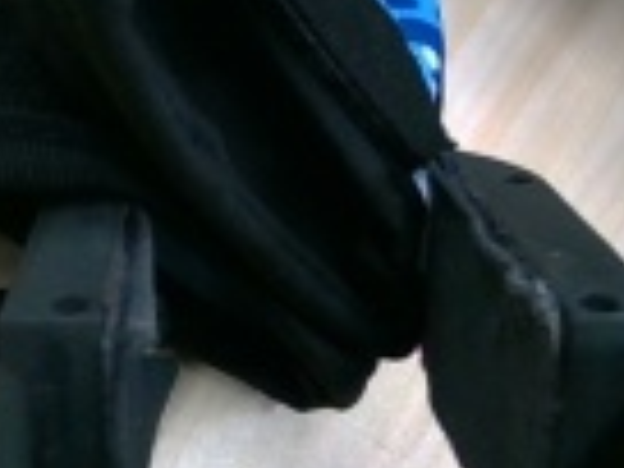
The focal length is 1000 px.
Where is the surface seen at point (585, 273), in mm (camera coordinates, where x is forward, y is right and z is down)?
(75, 20, 3)

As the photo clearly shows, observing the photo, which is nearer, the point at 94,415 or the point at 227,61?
the point at 94,415

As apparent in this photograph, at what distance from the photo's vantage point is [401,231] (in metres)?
0.09

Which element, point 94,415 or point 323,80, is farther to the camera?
point 323,80

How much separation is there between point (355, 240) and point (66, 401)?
3.5 cm

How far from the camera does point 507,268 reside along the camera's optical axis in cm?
7.7

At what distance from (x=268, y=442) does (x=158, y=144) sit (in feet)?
0.18

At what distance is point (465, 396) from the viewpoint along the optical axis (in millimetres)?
86

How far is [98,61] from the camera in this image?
0.08m

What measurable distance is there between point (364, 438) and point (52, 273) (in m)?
0.07

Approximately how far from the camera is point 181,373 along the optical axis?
0.397 ft

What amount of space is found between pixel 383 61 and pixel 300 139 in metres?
0.01

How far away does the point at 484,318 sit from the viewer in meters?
0.08

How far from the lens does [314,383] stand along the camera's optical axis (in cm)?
11.7

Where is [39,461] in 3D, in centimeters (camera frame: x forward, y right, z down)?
(6.7, -1.9, 1.5)

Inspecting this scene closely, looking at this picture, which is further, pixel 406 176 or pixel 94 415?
pixel 406 176

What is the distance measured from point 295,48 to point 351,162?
0.01 m

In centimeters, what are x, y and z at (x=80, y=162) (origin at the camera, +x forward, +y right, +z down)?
(8.6, -2.1, -0.6)

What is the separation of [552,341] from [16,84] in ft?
0.16

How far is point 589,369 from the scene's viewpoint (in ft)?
0.23

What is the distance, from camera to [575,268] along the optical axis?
0.07 metres
